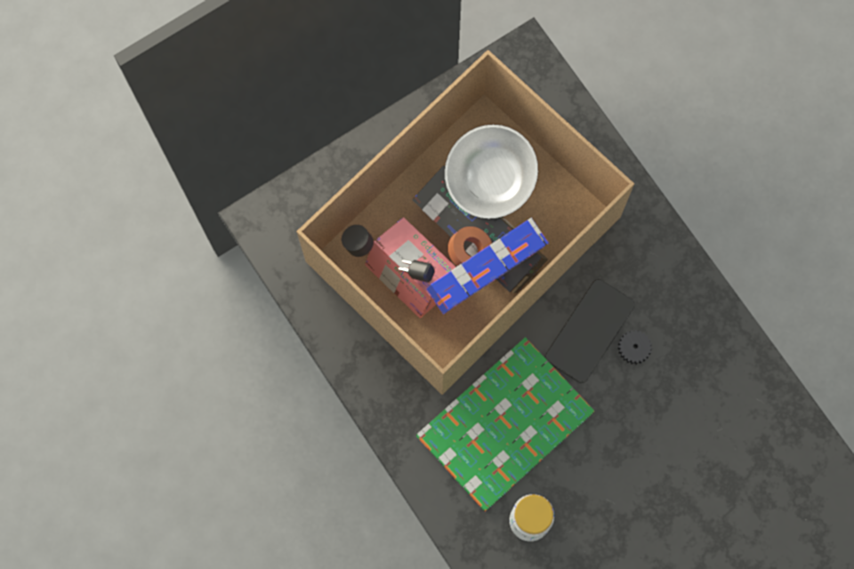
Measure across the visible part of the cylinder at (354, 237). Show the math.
Real size ≈ 5.0 cm
Opposite edges: (346, 229), (369, 252)
Size in pixels = √((369 − 346)² + (252 − 229)²) = 33 px
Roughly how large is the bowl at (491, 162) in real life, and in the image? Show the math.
Real size ≈ 13.8 cm
Opposite edges: (491, 125), (491, 217)
Size in pixels = 217 − 125 = 92 px
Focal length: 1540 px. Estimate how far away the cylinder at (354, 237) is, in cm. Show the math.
Depth = focal length × real size ÷ size in pixels = 1540 × 5.0 ÷ 33 = 233.3 cm
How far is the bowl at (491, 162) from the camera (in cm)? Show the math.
Depth = focal length × real size ÷ size in pixels = 1540 × 13.8 ÷ 92 = 231.0 cm
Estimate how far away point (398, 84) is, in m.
3.090
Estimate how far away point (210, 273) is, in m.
3.358
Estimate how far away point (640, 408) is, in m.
2.358
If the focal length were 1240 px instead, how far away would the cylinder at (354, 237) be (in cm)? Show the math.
Depth = focal length × real size ÷ size in pixels = 1240 × 5.0 ÷ 33 = 187.9 cm
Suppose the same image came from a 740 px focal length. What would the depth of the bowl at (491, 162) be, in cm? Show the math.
Depth = focal length × real size ÷ size in pixels = 740 × 13.8 ÷ 92 = 111.0 cm
